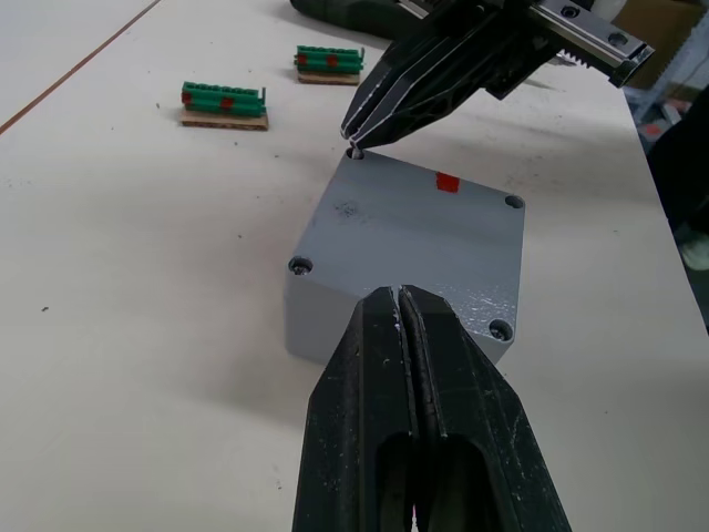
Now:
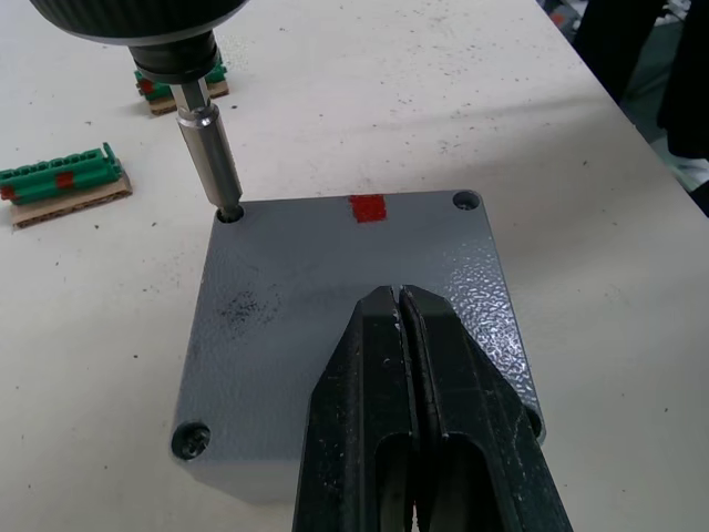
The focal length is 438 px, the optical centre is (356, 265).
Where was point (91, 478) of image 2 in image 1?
[192, 295]
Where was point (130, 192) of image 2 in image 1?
[266, 128]
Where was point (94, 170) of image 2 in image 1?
[249, 103]
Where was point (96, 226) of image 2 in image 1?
[236, 143]
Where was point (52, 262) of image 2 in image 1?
[199, 155]
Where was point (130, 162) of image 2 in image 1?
[271, 108]
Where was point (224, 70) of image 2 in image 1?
[361, 67]
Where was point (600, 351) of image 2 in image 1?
[571, 355]
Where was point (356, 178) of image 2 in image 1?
hidden
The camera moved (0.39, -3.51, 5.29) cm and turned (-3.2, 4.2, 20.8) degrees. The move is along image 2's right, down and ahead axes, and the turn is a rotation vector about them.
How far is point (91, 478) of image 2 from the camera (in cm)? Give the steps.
Same point in image 1: (192, 295)
Lens distortion: small
Without the rotation = (192, 295) rotated by (3.2, -4.2, -20.8) degrees = (174, 335)
Shift in y = 335 − 478 = -143 px
Pixels from centre = 335 − 265 = 70 px
Depth = (focal length × move down − pixels from centre × move ahead) / shift = (438 × (-3.51) − 70 × 5.29) / (-143) = (-1537.38 − 370.3) / (-143) = -1907.68 / (-143) = 13.3 cm
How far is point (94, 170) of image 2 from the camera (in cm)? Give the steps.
Same point in image 1: (249, 103)
Lens distortion: small
Without the rotation = (249, 103) rotated by (3.2, -4.2, -20.8) degrees = (154, 128)
Shift in x = 154 − 94 = 60 px
Pixels from centre = 154 − 356 = -202 px
Depth = (focal length × move right − pixels from centre × move ahead) / shift = (438 × 0.39 − (-202) × 5.29) / 60 = (170.82 − (-1068.58)) / 60 = 1239.4 / 60 = 20.7 cm
